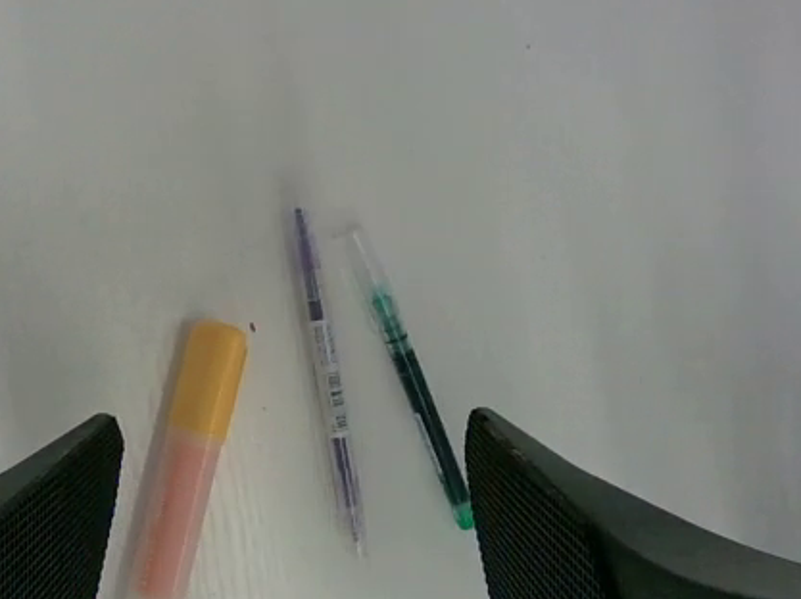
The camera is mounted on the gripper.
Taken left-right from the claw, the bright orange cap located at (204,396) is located 0.03 m left.
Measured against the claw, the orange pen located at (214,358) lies left.
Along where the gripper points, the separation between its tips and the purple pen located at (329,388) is 0.10 m.
